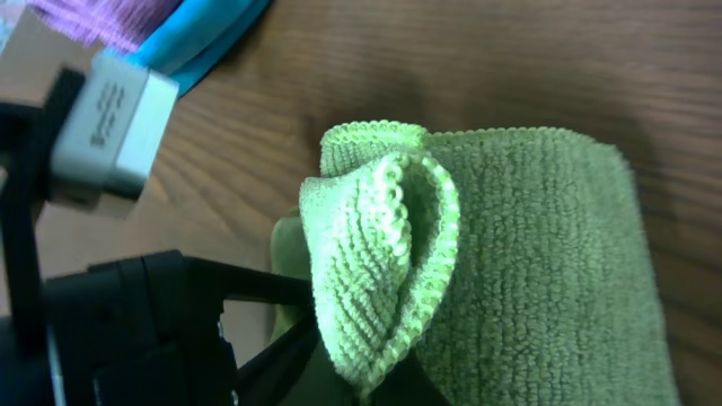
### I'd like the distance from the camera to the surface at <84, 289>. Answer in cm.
8 cm

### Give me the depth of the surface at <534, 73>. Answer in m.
0.16 m

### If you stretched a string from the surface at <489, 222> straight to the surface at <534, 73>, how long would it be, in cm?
9 cm

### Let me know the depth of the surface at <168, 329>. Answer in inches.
4 in

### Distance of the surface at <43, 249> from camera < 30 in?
Yep

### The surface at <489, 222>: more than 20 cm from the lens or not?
Nope

